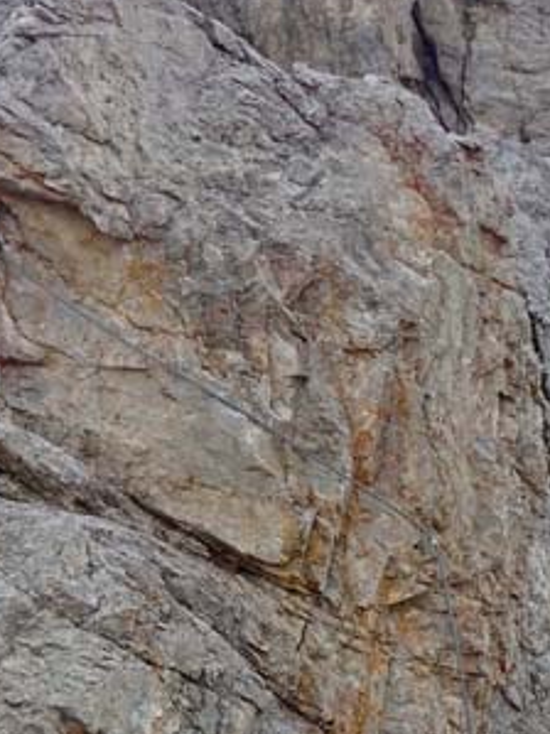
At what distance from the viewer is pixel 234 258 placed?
33.6 feet

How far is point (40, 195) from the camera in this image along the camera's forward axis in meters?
9.75

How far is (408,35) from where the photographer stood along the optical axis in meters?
27.7

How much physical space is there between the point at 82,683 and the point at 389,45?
867 inches

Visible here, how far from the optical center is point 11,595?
7.32m

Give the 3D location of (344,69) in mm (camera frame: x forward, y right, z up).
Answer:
(26349, 1504, 6554)

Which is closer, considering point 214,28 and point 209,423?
point 209,423

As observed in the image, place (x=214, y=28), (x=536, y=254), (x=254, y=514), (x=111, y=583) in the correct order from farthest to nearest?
(x=536, y=254)
(x=214, y=28)
(x=254, y=514)
(x=111, y=583)

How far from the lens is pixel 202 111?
36.6 ft

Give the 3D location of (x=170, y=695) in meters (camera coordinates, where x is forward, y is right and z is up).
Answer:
(7.73, -0.75, -2.40)

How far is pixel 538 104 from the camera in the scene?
2797 centimetres

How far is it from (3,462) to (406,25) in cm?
2126

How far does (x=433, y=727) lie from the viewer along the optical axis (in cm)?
1024

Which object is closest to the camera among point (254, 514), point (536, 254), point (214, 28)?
point (254, 514)

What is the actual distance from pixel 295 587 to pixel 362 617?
2.64 feet

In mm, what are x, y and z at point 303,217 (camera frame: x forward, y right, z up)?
(10673, 245, 1363)

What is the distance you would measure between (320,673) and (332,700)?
0.28 meters

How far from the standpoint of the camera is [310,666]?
375 inches

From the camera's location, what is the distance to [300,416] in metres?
10.1

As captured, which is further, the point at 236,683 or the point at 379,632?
the point at 379,632

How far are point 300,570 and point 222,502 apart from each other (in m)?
0.96

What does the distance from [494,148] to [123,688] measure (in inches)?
832

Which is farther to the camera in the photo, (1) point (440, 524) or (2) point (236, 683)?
(1) point (440, 524)
